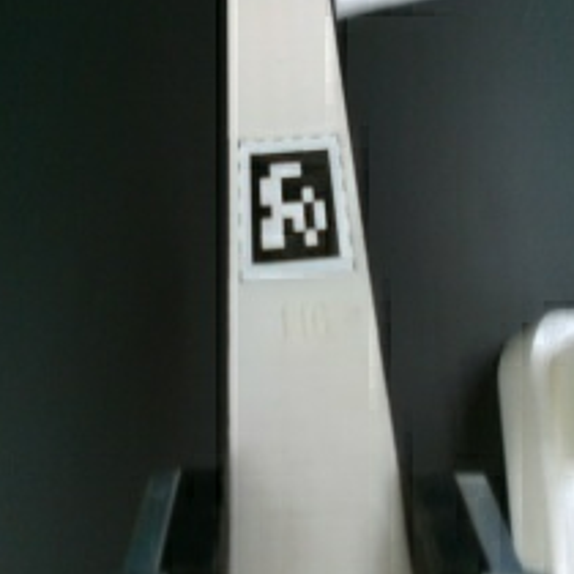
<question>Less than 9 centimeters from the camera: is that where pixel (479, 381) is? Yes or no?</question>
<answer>No.</answer>
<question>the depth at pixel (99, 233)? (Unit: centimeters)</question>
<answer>22.8</answer>
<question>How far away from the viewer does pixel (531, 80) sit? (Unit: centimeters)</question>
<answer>24.4</answer>
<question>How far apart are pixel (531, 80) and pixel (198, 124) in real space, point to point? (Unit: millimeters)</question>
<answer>188</answer>
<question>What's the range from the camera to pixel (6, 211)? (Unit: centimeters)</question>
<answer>22.9</answer>
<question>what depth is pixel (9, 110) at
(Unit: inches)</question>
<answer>9.3</answer>
